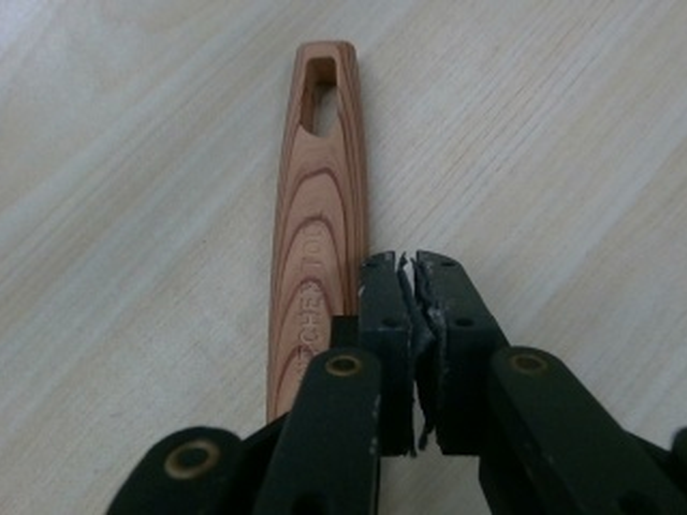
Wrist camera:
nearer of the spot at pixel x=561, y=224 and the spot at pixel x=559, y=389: the spot at pixel x=559, y=389
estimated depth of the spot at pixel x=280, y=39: 137 millimetres
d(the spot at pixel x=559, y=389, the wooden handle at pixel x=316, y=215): 66 millimetres
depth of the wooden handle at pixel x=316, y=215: 110 millimetres
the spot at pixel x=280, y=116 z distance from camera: 133 millimetres
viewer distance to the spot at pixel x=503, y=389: 63 millimetres
